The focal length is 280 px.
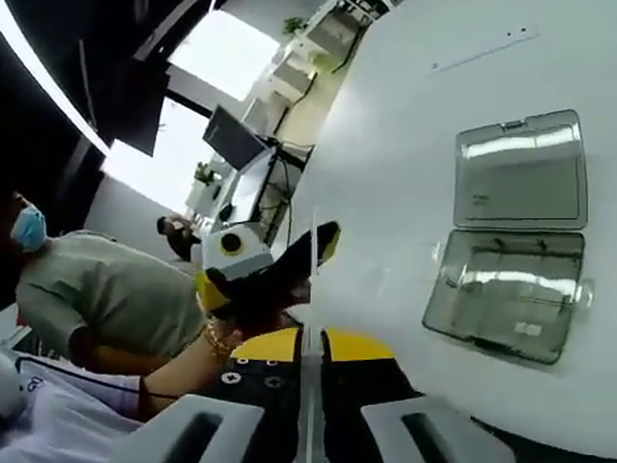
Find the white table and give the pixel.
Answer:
(597, 29)

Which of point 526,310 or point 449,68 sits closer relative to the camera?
point 526,310

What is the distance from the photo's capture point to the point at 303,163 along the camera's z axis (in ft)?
3.59

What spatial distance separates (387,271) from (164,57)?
5175 mm

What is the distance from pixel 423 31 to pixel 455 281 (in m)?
0.72

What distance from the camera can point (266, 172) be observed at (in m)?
0.89

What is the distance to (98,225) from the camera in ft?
10.76

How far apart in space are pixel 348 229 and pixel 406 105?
1.025 ft

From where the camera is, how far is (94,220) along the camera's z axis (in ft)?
10.65

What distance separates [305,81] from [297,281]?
479.1 cm

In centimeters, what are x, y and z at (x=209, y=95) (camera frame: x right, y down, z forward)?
(-170.1, -229.5, 413.3)

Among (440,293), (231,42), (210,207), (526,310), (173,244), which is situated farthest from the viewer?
(231,42)

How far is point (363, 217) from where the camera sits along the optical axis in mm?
535

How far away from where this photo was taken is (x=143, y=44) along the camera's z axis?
279.4 cm

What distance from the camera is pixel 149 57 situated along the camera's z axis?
3206mm

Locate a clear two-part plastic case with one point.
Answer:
(510,229)

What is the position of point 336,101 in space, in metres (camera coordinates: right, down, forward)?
(0.106, -0.482, 0.951)

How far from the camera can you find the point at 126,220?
3460 millimetres

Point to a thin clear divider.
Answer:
(308,427)

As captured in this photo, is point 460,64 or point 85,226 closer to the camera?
point 460,64
